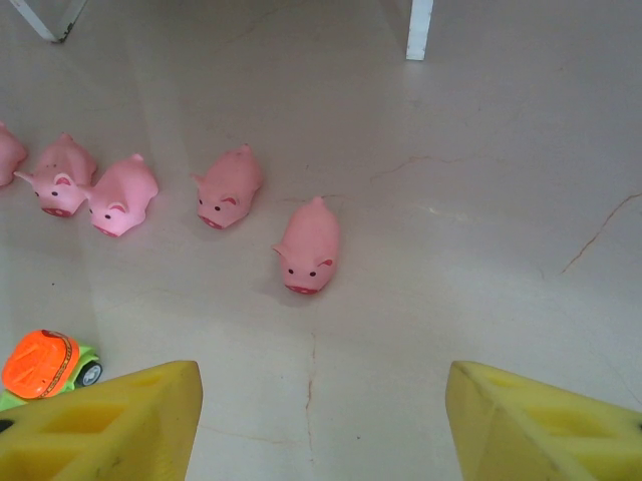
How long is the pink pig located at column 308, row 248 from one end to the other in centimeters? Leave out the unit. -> 4.4
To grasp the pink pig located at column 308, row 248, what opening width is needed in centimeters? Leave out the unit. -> 3.1
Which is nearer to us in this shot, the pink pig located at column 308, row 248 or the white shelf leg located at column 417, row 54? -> pink pig
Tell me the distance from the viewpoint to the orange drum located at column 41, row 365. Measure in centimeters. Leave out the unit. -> 18.1
